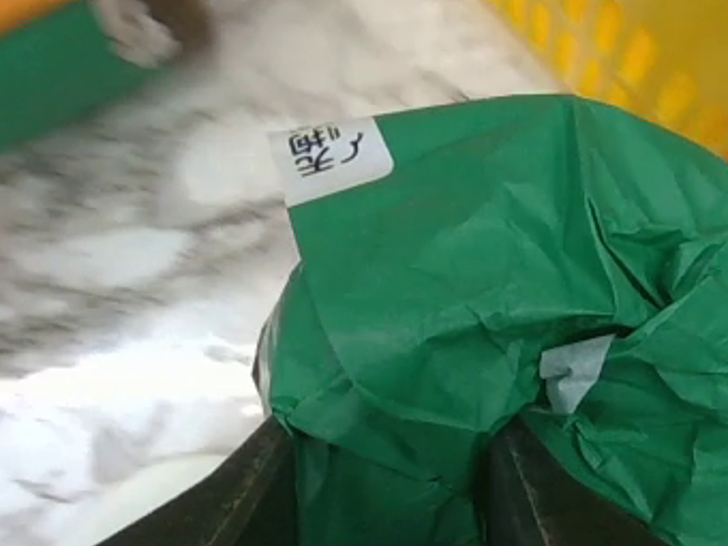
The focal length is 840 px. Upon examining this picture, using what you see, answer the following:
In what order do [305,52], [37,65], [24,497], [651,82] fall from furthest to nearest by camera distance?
[305,52] > [24,497] > [37,65] > [651,82]

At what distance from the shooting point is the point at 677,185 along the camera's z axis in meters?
0.133

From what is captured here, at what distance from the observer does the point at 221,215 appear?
1.216 feet

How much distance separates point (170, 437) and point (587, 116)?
0.853ft

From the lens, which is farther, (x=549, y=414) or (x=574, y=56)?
(x=574, y=56)

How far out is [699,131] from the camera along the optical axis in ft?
0.904

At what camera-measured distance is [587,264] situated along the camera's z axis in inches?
4.99

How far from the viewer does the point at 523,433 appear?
0.122 m

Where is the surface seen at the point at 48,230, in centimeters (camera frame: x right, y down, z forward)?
(-13.6, -1.8, 37.7)

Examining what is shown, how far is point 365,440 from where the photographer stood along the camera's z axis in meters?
0.129

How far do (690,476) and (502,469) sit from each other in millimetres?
40

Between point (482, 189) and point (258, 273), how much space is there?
236 millimetres

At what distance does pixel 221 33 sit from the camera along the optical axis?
38.8cm

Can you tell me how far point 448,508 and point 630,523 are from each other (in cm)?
4.5

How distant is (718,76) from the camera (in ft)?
0.777

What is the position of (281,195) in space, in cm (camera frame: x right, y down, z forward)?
(-3.5, -3.3, 37.0)

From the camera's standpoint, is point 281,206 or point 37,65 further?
point 281,206

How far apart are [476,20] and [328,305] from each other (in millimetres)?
281

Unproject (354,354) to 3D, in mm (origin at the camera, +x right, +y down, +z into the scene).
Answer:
(-1, 12, 125)

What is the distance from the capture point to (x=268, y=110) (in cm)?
37.9

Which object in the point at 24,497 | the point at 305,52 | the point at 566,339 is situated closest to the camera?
the point at 566,339

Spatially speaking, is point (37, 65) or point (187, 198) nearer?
point (37, 65)

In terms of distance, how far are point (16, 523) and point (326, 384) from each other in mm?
274
